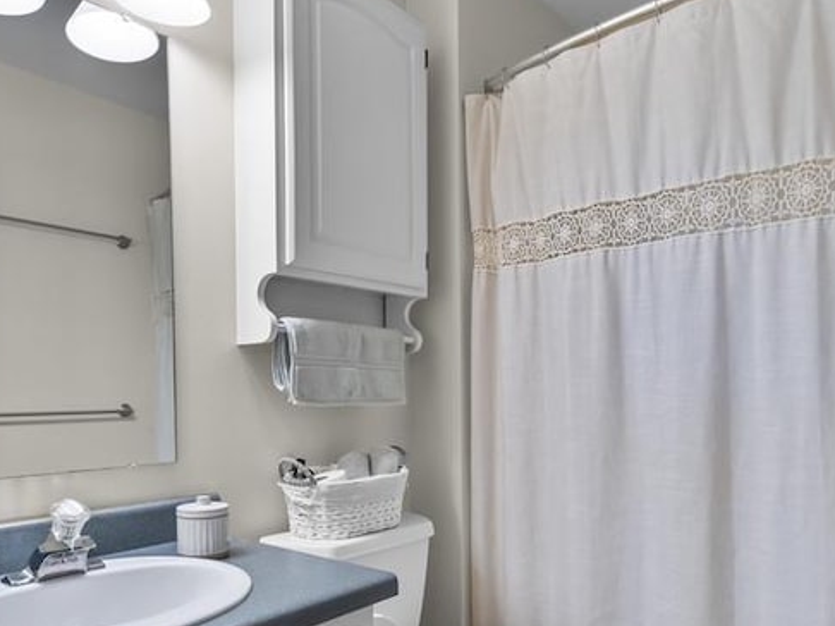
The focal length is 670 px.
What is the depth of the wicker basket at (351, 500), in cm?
156.8
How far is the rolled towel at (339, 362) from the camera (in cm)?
160.3
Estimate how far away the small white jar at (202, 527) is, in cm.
125.6
